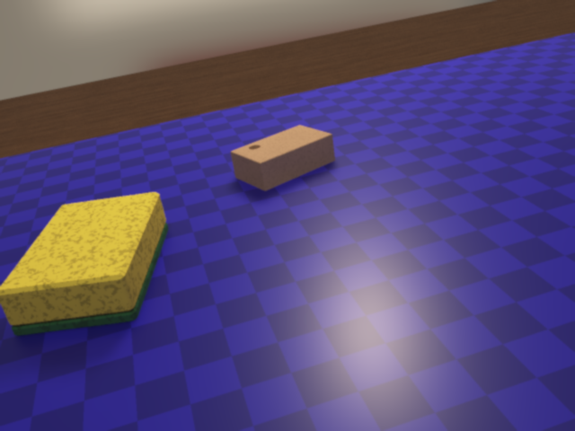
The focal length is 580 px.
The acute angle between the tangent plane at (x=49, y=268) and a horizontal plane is 0°.
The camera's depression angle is 27°.
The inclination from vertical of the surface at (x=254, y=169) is 0°.
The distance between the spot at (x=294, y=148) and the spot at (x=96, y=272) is 19 centimetres.
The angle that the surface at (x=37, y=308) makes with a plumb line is 0°.
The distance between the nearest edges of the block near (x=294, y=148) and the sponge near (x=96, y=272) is 8 centimetres.
